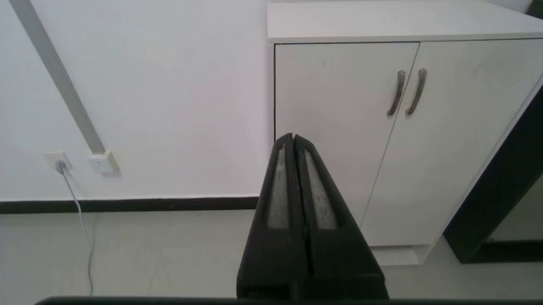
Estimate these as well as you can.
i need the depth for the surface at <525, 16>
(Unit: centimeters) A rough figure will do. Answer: It's 51 cm away.
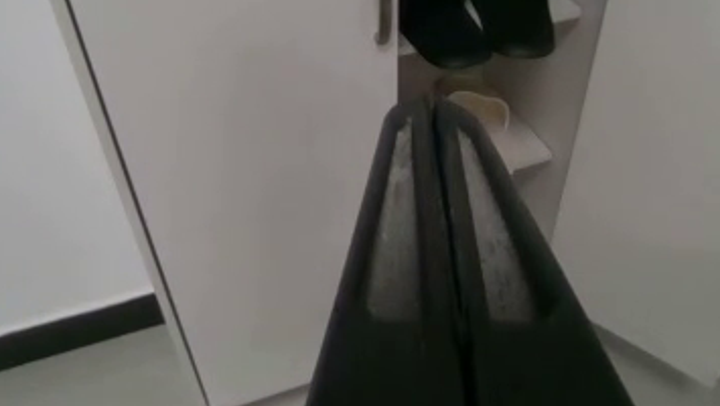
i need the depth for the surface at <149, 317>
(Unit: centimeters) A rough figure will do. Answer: It's 103 cm away.
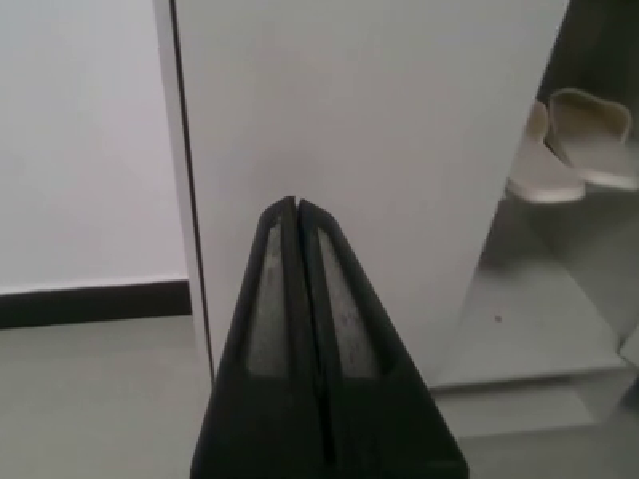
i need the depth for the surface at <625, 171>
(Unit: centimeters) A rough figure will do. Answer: It's 51 cm away.
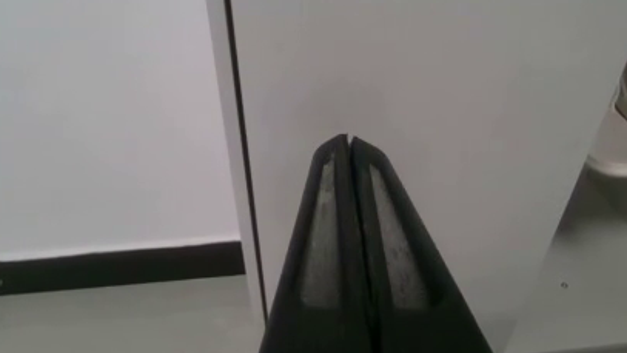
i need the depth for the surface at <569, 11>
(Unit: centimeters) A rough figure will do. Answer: It's 27 cm away.
